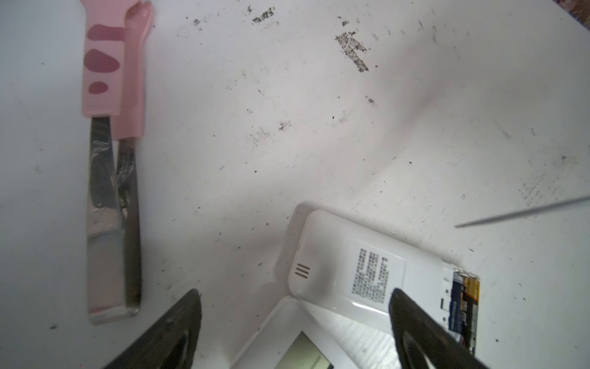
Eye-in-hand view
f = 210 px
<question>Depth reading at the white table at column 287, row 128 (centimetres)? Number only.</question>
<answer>17.0</answer>
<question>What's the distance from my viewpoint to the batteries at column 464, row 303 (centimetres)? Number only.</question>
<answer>13.6</answer>
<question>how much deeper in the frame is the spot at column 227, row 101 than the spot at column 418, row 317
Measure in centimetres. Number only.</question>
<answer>9.6</answer>
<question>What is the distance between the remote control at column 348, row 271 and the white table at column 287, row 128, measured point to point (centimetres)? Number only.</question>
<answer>10.9</answer>
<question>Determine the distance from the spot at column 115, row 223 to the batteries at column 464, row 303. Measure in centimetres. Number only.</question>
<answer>22.4</answer>
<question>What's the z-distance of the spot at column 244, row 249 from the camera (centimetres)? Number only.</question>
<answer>14.2</answer>
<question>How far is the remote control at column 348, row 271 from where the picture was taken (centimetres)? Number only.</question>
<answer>13.1</answer>
